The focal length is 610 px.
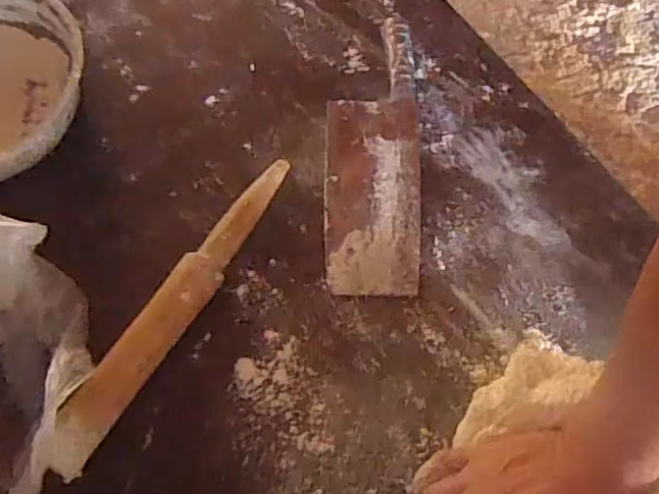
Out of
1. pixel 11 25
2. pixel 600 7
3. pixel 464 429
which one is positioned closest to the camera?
pixel 464 429

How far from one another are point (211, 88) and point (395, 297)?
11.57 inches

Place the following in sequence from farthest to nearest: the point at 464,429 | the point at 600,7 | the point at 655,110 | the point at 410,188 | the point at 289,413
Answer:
the point at 600,7
the point at 655,110
the point at 410,188
the point at 289,413
the point at 464,429

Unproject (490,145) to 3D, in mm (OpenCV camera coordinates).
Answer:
(161, -102, 600)

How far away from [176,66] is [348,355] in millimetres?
358

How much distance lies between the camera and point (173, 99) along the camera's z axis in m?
0.633

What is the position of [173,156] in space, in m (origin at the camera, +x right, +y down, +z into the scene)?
(-0.151, -0.089, 0.608)

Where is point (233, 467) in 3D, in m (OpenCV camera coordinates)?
(-0.073, 0.170, 0.484)

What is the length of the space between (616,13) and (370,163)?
570mm

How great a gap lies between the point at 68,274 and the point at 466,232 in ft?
1.146

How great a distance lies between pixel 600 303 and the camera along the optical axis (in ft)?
1.717

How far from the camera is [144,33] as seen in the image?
66.9cm

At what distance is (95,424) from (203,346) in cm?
10.0

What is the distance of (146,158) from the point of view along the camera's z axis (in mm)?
605

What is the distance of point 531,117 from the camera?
0.611 m

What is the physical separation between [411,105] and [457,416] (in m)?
0.304

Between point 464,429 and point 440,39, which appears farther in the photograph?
point 440,39

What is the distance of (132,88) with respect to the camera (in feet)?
2.090

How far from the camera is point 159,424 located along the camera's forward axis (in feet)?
1.653

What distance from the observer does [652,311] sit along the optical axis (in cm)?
29.2

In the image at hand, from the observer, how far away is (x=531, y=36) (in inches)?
34.83

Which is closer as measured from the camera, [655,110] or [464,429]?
[464,429]

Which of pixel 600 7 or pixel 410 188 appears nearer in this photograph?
pixel 410 188
